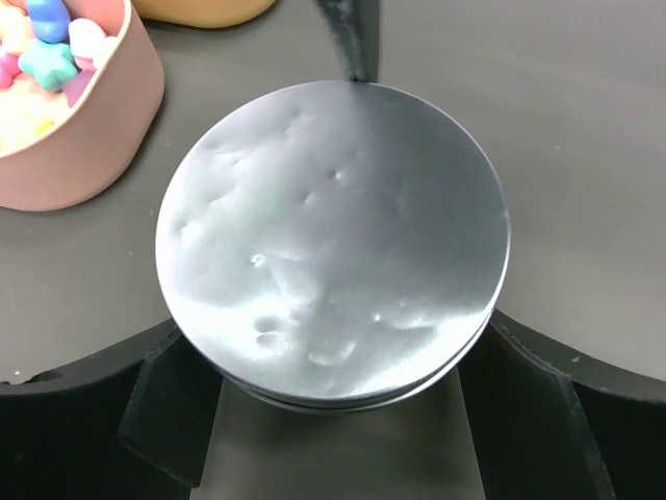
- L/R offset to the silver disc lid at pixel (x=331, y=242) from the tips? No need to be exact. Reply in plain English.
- That's 2 mm left.
